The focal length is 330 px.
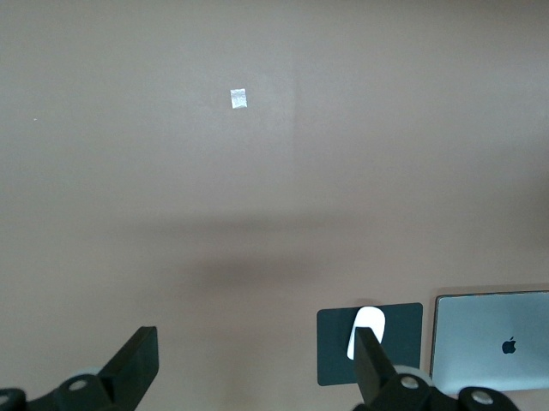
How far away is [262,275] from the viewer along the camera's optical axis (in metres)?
0.598

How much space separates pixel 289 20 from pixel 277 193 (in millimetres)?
278

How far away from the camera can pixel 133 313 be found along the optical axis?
23.32 inches

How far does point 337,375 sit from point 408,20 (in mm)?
646

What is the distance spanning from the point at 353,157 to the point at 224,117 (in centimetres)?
22.9

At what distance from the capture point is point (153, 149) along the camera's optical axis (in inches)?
21.48

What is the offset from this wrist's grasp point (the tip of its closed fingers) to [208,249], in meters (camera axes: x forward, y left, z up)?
(0.418, 0.111, -0.008)

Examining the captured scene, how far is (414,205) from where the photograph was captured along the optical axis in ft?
1.958

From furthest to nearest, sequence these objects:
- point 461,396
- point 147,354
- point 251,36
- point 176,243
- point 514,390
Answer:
point 514,390 → point 176,243 → point 251,36 → point 147,354 → point 461,396

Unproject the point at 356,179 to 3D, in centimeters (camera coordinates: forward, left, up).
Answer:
(58.0, -13.8, 5.2)

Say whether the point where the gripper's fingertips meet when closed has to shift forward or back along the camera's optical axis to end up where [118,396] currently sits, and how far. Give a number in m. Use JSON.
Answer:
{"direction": "back", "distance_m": 0.049}

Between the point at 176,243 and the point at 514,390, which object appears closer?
the point at 176,243

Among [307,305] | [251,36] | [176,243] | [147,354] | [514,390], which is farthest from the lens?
[514,390]

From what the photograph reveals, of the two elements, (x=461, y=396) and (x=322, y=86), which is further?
(x=322, y=86)

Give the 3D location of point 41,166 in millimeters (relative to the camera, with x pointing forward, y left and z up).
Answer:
(536, 384, 70)

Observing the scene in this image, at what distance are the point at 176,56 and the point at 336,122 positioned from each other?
280mm

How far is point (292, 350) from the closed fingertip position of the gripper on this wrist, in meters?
0.511

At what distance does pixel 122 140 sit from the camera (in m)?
0.539

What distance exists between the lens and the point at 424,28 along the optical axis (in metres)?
0.542

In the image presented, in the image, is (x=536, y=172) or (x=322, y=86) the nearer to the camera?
(x=322, y=86)

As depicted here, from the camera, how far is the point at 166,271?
58.4 cm

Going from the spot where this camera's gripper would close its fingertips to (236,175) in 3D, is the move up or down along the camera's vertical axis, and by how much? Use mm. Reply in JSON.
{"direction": "up", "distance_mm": 120}

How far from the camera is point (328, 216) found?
1.928ft

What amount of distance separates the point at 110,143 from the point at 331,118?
36.7 centimetres

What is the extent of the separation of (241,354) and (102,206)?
1.199ft

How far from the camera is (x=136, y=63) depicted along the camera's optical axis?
1.704 feet

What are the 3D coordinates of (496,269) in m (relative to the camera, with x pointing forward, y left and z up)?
(0.633, -0.420, -0.115)
